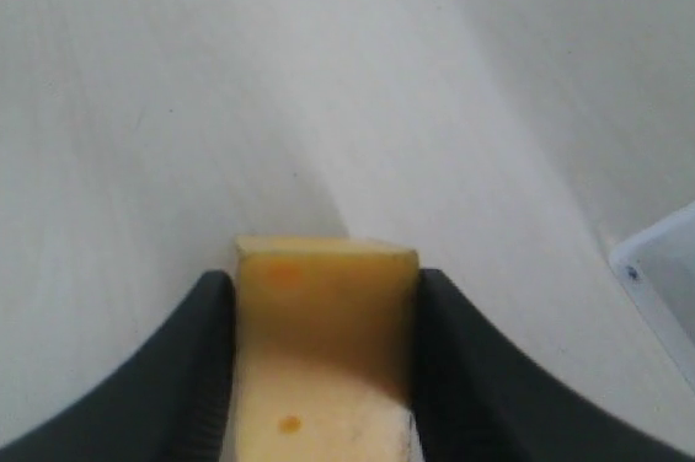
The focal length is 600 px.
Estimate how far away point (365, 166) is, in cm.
16.7
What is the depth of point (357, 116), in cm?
17.4
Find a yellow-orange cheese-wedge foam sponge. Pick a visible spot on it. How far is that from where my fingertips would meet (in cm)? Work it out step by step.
Where the fingertips would meet: pixel (314, 302), depth ~ 12.0 cm
Yellow-orange cheese-wedge foam sponge: pixel (324, 302), depth ~ 10.3 cm
Ahead = object depth - fingertip depth = 10.3 - 12.0 = -1.7 cm
Right of the fingertips ~ 0.2 cm
Down from the fingertips ~ -0.5 cm
Distance = sqrt(ahead**2 + right**2 + down**2) = sqrt((-1.7)**2 + 0.2**2 + (-0.5)**2) = 1.8 cm
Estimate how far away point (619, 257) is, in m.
0.168
